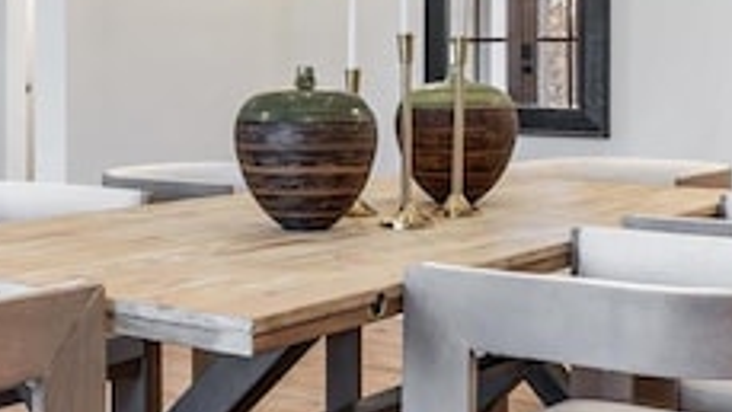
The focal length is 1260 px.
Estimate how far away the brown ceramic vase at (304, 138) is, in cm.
220.7
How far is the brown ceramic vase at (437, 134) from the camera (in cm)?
256.8
